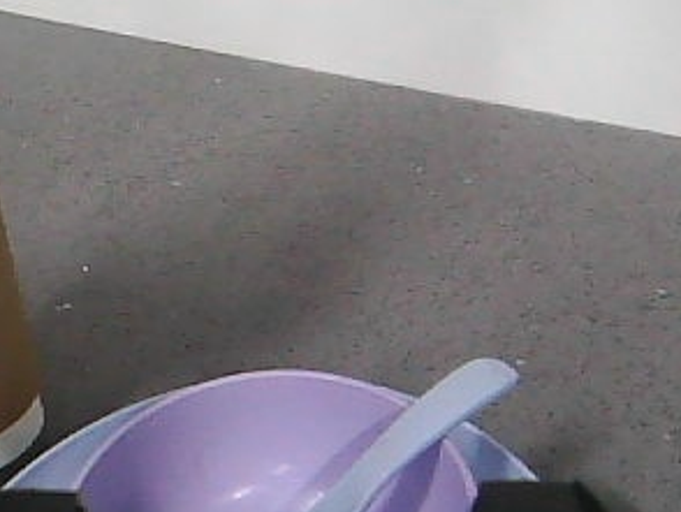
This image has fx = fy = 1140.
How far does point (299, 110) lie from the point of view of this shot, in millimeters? 718 mm
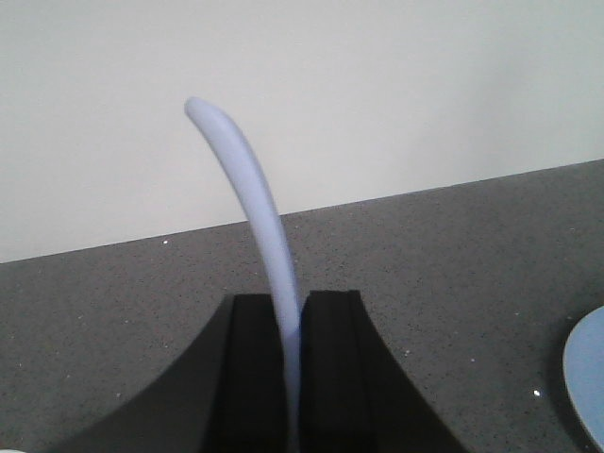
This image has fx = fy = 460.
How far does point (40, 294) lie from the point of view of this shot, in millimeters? 585 mm
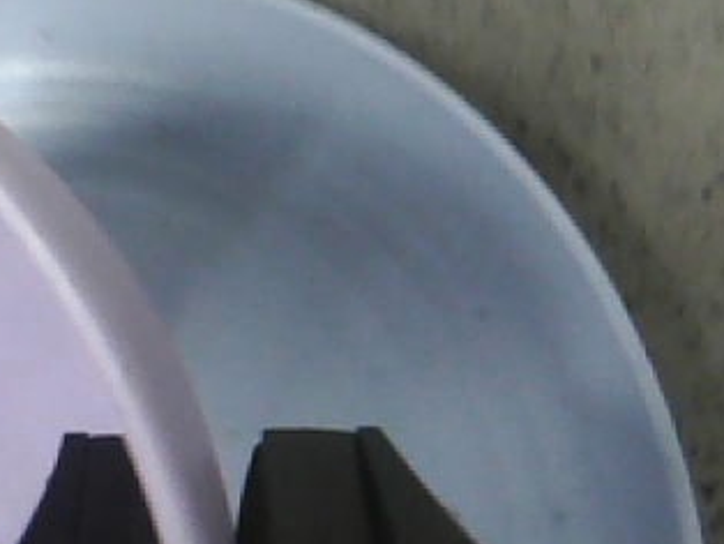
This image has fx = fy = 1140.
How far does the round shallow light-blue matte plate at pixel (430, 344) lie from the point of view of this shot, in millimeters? 195 mm
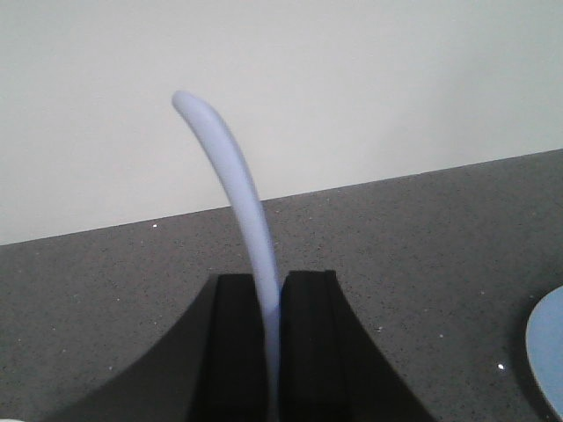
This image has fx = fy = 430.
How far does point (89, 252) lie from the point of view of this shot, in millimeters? 614 mm
